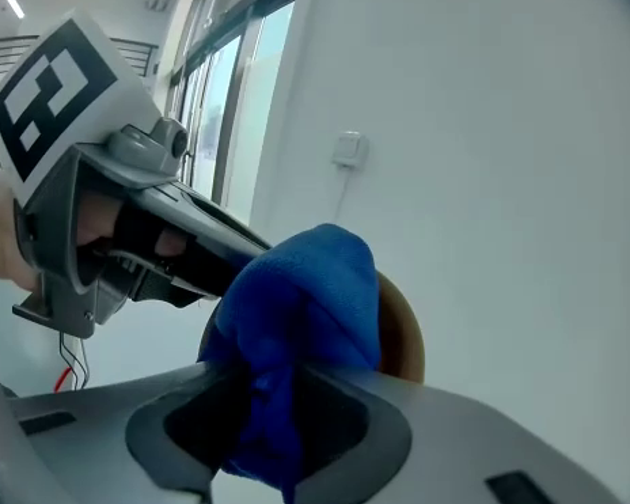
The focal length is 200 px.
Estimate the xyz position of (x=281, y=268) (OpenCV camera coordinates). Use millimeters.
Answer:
(-15, 7, 92)

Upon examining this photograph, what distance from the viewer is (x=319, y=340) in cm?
9.3

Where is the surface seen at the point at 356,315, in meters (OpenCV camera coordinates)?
(0.019, 0.029, 0.092)

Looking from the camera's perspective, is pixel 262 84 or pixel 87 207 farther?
pixel 262 84

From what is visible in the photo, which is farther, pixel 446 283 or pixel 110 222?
pixel 446 283

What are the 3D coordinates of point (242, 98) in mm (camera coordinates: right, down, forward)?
(-511, -1208, 1301)

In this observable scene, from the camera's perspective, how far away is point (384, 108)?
1.491 ft

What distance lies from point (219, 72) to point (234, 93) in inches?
22.77

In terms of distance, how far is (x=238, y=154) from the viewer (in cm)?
141.9

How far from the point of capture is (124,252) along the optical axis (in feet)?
0.21

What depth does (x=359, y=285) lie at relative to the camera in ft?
0.33

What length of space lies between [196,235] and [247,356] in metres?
0.06

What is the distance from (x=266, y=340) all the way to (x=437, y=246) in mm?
451

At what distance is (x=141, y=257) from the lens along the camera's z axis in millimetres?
68

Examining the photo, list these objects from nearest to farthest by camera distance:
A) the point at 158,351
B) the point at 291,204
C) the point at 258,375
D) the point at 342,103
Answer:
the point at 258,375 → the point at 158,351 → the point at 342,103 → the point at 291,204

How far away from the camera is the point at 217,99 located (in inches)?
58.20

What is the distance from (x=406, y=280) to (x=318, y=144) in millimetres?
451

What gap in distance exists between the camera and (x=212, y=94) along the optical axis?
1.53m

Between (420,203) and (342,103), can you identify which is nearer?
(420,203)

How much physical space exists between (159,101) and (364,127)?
4050mm

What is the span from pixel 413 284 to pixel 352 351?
1.423 ft

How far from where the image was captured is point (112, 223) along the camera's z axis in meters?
0.06

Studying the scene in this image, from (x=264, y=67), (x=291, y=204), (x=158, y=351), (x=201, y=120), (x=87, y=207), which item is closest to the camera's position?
(x=87, y=207)
